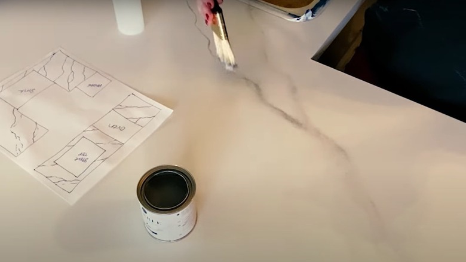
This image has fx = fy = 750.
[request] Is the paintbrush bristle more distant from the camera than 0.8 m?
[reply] yes
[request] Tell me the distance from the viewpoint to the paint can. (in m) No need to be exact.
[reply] 1.1 m
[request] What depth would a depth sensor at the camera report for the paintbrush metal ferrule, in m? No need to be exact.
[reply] 1.4 m
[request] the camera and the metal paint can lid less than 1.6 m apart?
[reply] yes
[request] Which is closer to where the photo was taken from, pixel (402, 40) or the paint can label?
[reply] the paint can label
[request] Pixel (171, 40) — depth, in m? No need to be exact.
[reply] 1.5 m
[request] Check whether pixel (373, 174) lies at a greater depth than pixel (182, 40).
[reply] no
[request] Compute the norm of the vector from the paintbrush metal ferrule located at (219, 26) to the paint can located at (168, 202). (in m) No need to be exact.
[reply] 0.4 m
